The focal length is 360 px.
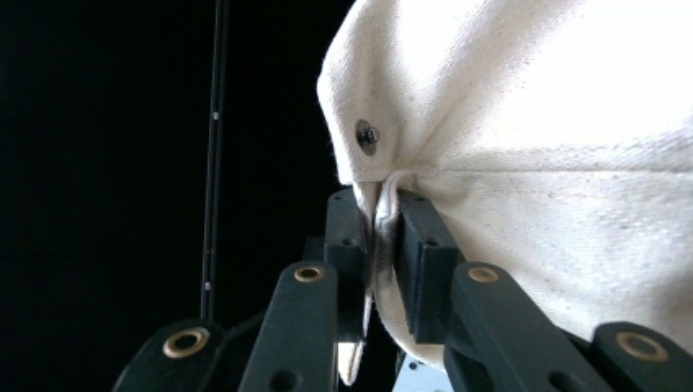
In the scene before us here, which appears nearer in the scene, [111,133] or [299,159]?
[111,133]

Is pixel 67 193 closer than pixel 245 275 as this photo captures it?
Yes

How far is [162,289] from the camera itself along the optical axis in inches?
44.50

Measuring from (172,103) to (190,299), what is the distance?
0.63 metres

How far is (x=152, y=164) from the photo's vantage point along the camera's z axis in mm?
1089

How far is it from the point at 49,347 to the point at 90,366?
12.6 cm

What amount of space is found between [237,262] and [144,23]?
0.79 meters

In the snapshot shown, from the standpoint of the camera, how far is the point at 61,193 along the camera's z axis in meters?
1.01

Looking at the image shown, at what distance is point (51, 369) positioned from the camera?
3.416ft

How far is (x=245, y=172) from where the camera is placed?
119.1 centimetres

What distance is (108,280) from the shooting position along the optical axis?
1.07 meters

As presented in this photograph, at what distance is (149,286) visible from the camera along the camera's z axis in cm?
111.6

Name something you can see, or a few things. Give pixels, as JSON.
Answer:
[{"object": "cloth", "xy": [572, 123]}]

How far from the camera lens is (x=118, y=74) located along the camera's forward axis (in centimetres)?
103.2

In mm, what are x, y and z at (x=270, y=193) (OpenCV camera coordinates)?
(-260, -7, 1228)

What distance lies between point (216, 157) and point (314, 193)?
355 millimetres

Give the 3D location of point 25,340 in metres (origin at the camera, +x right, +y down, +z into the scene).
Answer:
(-0.917, 0.415, 1.011)
